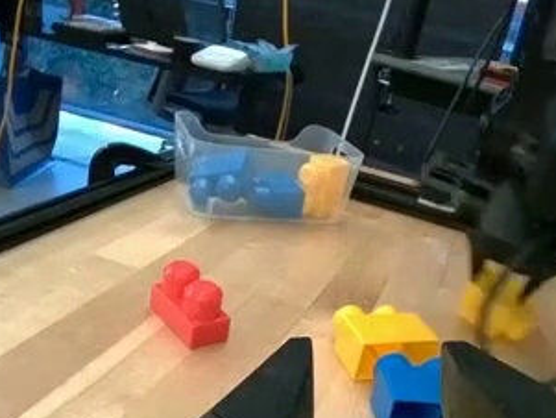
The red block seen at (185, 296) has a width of 4 centimetres.
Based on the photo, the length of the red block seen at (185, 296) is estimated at 7 centimetres.
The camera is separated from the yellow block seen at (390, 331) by 42 centimetres.
